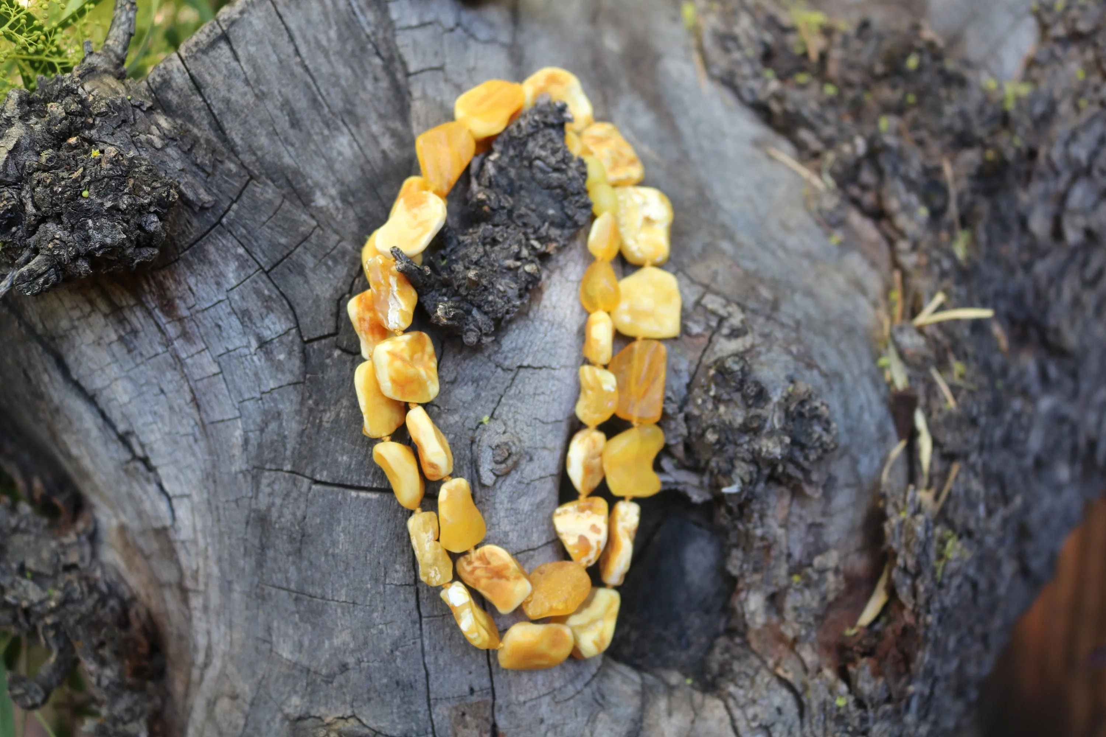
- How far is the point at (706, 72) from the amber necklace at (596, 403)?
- 13.5 centimetres
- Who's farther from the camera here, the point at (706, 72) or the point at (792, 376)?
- the point at (706, 72)
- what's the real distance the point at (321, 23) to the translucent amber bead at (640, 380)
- 14.0 centimetres
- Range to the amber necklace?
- 27.0 centimetres
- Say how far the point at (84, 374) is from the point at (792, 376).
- 20.9 centimetres
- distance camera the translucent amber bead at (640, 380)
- 27.0 centimetres
